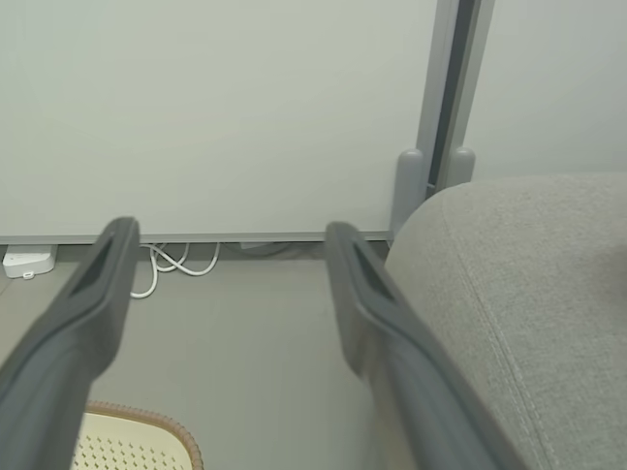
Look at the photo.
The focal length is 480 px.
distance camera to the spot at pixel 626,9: 27.2 in
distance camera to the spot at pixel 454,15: 26.9 in
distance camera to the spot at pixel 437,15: 26.7 in
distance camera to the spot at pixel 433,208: 19.9 in
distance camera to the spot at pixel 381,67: 28.2 in
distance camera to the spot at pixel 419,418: 2.8 in
